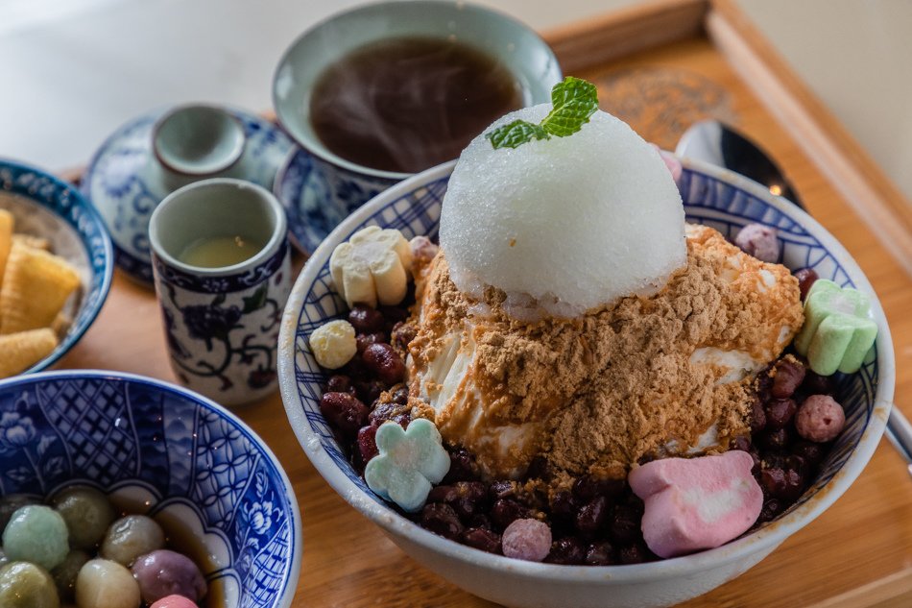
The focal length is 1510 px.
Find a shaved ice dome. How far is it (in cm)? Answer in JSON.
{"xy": [563, 219], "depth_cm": 37.8}
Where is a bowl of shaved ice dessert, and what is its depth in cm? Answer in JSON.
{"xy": [587, 366], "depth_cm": 39.0}
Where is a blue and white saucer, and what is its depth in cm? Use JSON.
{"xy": [145, 184], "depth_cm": 51.7}
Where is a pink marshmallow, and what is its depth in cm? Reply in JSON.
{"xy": [696, 501], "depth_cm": 37.6}
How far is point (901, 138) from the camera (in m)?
0.646
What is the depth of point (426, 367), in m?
0.409
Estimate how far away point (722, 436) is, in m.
0.398
